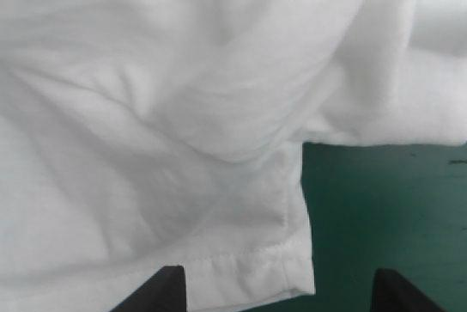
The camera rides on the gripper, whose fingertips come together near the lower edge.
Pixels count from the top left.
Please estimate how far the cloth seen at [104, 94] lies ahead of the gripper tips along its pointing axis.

50 mm

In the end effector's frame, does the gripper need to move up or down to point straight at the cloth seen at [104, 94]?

Up

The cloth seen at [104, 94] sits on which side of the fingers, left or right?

Left

